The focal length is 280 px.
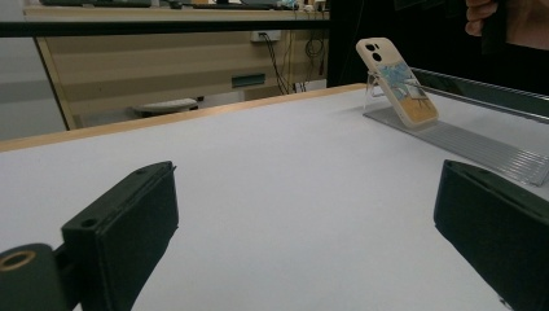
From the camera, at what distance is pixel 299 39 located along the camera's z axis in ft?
5.515

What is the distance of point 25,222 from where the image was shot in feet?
0.767

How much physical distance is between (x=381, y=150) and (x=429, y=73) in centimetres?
19.1

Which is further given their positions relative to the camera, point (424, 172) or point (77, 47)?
point (77, 47)

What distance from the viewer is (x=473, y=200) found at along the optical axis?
0.080m

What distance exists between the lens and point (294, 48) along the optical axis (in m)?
1.691

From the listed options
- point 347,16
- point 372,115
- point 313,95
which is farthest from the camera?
point 347,16

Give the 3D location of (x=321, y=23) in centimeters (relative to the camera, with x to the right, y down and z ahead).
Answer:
(22.8, -64.6, 137.4)

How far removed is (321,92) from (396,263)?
1.504ft

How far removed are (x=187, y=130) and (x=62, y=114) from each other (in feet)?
3.758

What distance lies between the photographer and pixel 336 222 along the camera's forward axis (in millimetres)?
243

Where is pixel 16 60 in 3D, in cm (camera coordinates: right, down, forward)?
(-97.8, -36.0, 105.5)

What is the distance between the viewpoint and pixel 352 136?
1.324ft

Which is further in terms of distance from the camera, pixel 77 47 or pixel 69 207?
pixel 77 47

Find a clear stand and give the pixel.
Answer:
(453, 139)

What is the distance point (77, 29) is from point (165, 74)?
1.657ft

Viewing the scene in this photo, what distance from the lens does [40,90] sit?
1.128 meters

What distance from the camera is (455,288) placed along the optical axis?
7.39 inches
